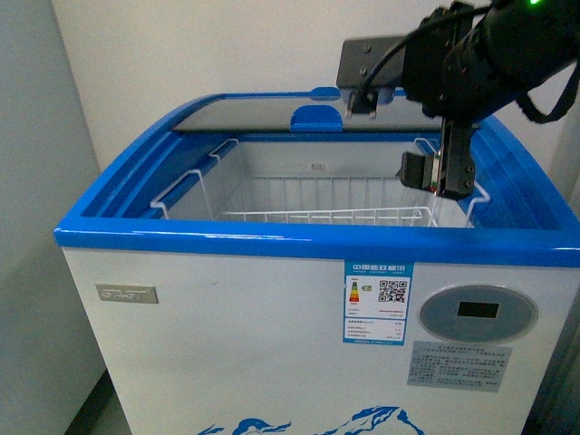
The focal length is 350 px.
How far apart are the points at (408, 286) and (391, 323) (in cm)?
5.6
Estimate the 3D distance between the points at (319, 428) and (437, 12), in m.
0.516
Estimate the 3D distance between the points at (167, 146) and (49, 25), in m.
0.581
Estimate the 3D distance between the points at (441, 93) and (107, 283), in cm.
38.1
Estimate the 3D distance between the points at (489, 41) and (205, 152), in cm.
55.4
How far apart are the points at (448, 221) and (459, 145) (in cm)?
30.2
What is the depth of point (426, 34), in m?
0.237
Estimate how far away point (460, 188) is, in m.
0.282
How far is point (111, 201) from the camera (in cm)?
44.0
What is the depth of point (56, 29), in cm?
83.4
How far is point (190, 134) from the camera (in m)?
0.620
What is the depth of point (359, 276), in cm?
36.3
